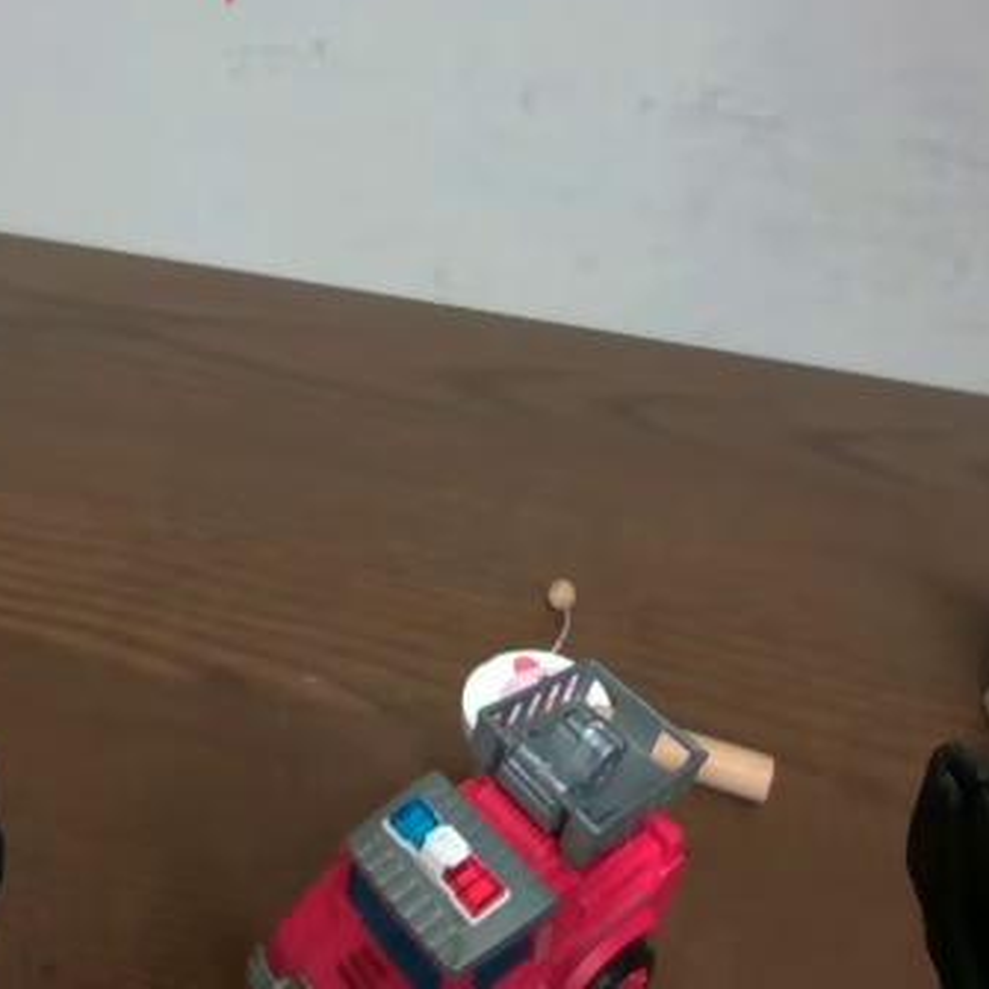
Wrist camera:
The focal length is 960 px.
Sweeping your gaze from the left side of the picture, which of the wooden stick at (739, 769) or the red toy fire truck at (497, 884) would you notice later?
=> the wooden stick
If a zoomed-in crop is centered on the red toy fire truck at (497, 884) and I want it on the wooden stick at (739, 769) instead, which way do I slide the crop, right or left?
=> right
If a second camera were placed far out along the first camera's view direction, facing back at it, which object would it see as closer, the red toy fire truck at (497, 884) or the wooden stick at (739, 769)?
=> the wooden stick
